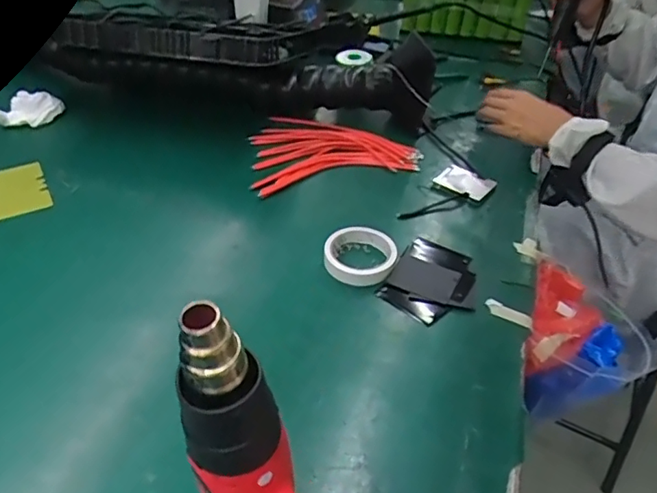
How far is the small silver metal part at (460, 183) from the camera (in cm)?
79.8
